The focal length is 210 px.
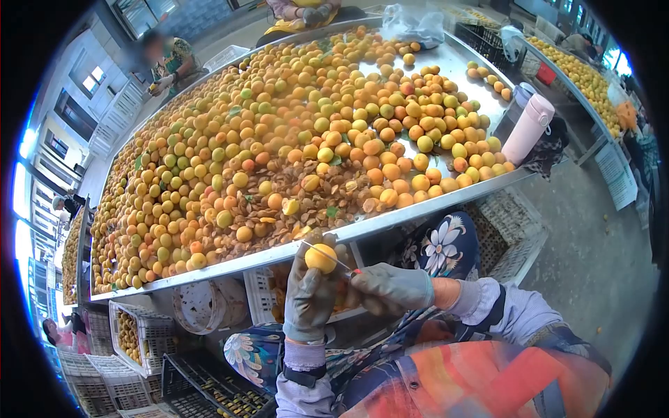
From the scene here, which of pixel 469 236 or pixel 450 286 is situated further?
pixel 469 236

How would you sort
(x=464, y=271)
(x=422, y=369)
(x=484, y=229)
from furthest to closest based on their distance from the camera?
(x=484, y=229) > (x=464, y=271) > (x=422, y=369)

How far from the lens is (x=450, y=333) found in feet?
1.033

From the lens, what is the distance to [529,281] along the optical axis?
652 mm

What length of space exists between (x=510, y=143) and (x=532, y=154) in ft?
0.332

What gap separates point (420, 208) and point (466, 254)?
0.416 feet

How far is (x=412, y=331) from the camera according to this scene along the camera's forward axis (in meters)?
0.345

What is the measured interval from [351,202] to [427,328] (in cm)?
29.5

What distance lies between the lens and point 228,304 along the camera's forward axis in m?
0.751

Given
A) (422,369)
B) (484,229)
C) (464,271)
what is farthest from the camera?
(484,229)

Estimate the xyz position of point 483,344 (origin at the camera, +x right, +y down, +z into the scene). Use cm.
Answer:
(19.8, 17.8, 20.7)

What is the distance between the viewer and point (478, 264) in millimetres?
352

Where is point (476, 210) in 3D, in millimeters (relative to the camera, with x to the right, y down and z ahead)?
(576, -23, 773)

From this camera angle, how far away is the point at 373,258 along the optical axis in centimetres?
79.7

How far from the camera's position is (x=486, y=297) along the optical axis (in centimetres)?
24.7

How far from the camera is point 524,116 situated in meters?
0.284

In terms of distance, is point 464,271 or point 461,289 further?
point 464,271

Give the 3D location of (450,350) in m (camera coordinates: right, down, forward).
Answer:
(0.161, 0.198, 0.237)

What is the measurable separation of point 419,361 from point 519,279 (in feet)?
1.566

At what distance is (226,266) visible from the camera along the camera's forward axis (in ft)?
1.327

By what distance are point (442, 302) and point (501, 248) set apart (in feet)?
2.373

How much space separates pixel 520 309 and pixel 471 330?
0.087m

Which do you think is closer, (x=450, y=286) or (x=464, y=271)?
(x=450, y=286)
